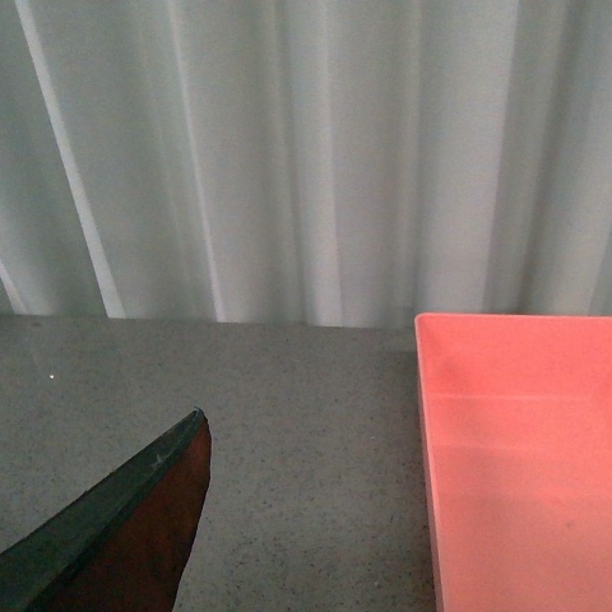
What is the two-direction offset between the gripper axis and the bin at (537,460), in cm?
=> 14.7 to the right, then 29.0 down
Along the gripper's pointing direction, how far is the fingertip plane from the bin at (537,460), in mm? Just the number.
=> 267
